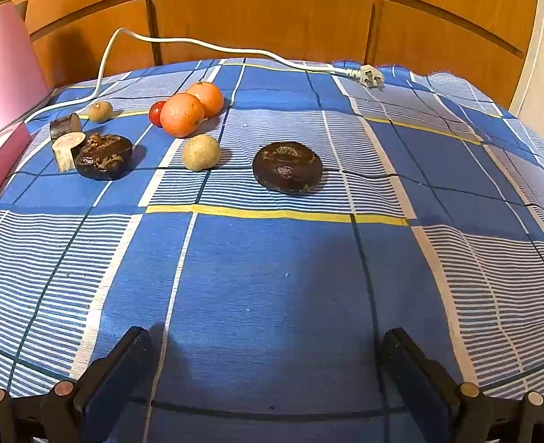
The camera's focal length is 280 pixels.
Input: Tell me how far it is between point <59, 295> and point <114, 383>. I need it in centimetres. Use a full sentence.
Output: As the crow flies, point <59, 295> to point <114, 383> is 7.9 centimetres.
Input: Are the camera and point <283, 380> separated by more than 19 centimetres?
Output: Nope.
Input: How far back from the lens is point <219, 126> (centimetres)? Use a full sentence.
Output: By my estimate, point <219, 126> is 24.0 centimetres from the camera.
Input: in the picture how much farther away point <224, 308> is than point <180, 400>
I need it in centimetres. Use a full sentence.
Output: Relative to the camera, point <224, 308> is deeper than point <180, 400> by 3.1 centimetres.
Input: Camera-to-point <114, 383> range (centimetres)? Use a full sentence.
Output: The range from the camera to point <114, 383> is 6.4 centimetres.
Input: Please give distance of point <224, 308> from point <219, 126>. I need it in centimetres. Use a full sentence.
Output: The real-world distance between point <224, 308> and point <219, 126> is approximately 17.8 centimetres.
